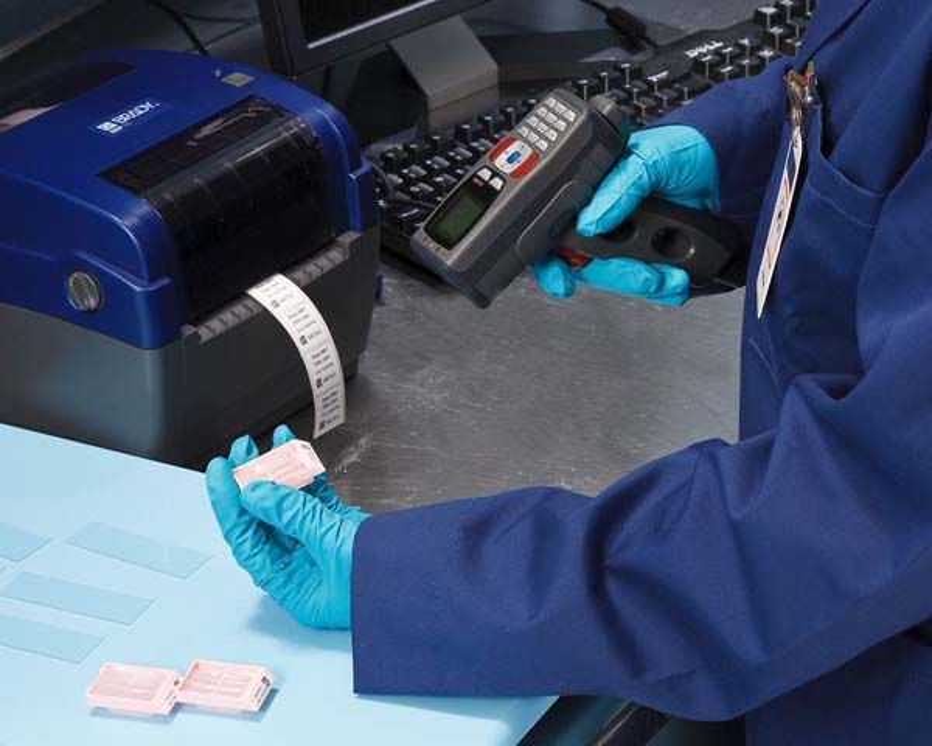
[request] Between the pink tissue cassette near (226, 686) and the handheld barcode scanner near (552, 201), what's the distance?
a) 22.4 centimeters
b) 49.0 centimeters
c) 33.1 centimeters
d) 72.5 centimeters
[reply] c
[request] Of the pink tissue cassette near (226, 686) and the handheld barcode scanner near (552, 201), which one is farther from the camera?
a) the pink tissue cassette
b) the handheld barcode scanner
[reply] b
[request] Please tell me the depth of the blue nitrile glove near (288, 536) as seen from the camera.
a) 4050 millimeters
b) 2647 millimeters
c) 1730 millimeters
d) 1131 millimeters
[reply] d
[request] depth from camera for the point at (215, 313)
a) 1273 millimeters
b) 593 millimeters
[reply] a
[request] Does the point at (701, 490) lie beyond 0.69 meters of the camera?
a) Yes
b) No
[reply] a
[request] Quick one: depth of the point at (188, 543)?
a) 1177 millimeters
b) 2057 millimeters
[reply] a
